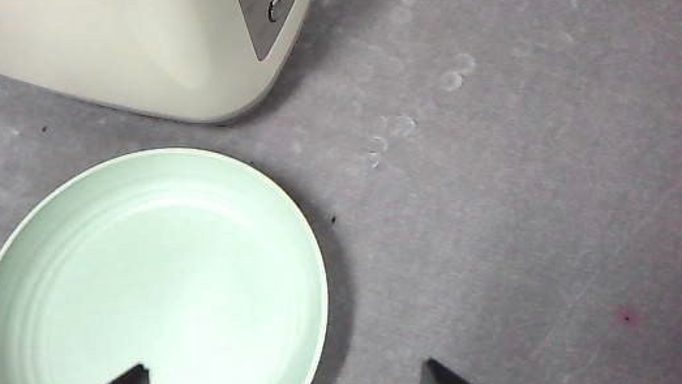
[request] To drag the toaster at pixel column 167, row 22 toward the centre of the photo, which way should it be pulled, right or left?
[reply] right
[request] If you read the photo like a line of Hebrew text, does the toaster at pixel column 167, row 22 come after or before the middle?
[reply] after
